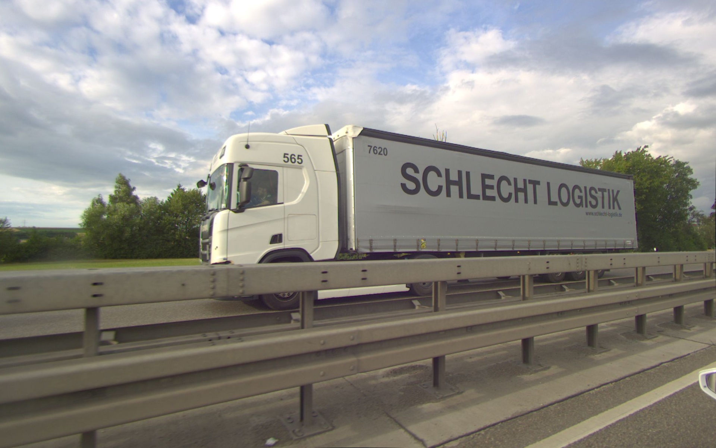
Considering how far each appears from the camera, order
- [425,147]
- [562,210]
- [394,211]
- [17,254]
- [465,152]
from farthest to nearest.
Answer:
1. [17,254]
2. [562,210]
3. [465,152]
4. [425,147]
5. [394,211]

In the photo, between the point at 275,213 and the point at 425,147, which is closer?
the point at 275,213

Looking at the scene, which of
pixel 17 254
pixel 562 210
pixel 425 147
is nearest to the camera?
pixel 425 147

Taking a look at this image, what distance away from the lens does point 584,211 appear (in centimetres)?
1348

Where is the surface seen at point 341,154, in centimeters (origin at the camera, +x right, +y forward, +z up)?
(-45, 872, 164)

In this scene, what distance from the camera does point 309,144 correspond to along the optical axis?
8.09 m

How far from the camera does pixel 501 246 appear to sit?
36.3 feet

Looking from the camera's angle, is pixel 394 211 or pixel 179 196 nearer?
pixel 394 211

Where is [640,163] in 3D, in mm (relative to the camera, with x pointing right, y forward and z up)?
(25424, 33433, 5518)

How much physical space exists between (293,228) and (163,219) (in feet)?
224

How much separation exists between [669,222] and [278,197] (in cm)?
4917

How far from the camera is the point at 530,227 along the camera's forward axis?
1181 cm

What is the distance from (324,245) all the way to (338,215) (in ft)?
2.38

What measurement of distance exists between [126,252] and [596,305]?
7415cm

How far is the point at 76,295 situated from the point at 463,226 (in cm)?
1060

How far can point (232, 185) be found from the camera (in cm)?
714

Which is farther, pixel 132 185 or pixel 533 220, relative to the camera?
pixel 132 185

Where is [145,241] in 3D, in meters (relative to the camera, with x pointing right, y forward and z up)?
(-38.40, 65.53, -2.56)

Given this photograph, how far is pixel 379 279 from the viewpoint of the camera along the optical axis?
292cm

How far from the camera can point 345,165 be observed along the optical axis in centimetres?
861

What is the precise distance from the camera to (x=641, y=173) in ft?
109

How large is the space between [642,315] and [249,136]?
8007 millimetres

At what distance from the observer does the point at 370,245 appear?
864cm
